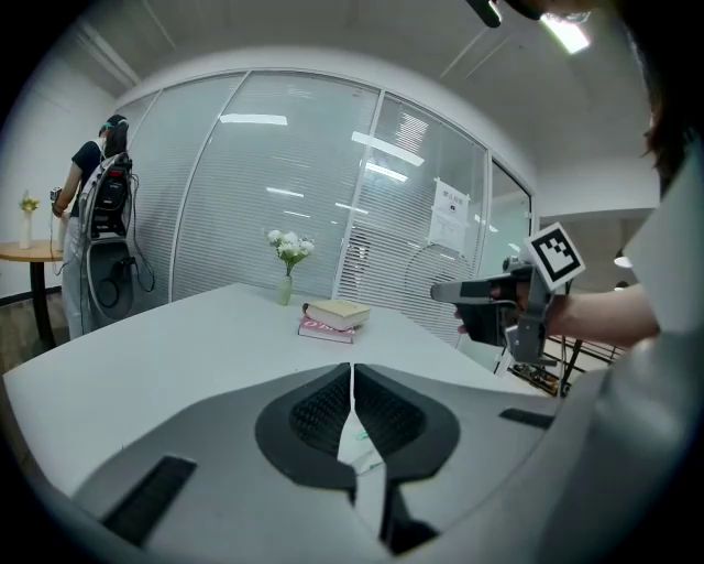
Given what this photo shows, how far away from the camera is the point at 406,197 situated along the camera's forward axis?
3.289 ft

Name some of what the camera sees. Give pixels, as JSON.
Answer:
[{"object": "small round table", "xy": [26, 255]}]

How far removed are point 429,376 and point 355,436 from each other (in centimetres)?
29.0

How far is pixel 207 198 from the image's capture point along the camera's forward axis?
0.78m

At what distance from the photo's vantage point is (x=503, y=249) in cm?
139.7

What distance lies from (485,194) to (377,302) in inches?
54.57

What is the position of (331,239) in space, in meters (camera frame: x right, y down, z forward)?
(-0.119, -0.251, 0.954)

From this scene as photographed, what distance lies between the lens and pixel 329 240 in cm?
95.3

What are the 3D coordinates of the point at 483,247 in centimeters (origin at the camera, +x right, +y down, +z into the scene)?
(112.2, -29.8, 118.6)

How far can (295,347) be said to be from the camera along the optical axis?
1.246ft

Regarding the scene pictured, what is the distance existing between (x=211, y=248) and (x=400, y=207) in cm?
121.7

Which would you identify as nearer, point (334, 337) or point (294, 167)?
point (334, 337)

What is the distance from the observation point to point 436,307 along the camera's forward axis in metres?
1.14

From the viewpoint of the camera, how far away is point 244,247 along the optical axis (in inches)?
34.10

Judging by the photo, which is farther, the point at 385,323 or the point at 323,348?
the point at 385,323

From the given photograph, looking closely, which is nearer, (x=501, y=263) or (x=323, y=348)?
(x=323, y=348)

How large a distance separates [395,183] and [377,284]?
0.68 m

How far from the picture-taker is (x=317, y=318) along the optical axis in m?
0.51
